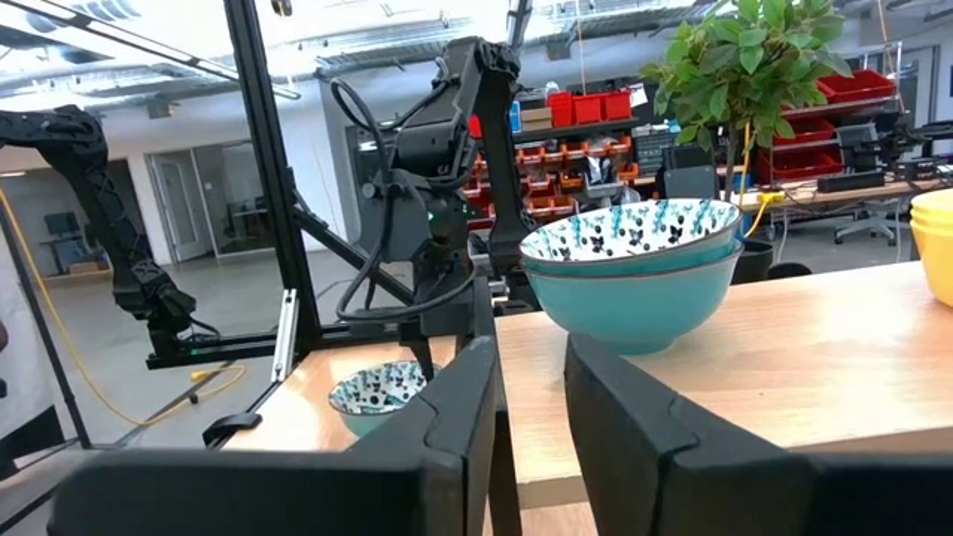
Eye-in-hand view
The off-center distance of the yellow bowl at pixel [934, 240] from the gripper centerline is 0.24 m right.
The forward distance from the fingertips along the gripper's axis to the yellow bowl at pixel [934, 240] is 0.16 m.
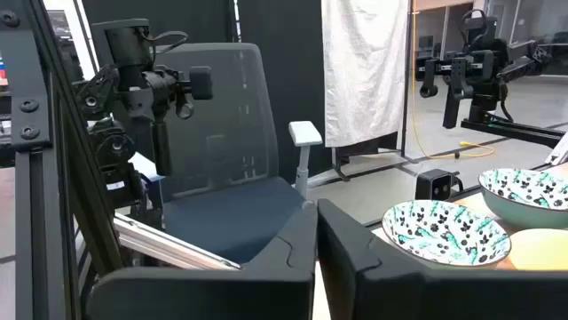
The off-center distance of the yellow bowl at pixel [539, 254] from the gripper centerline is 0.23 m right.
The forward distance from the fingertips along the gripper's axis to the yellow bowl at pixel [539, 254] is 0.13 m.
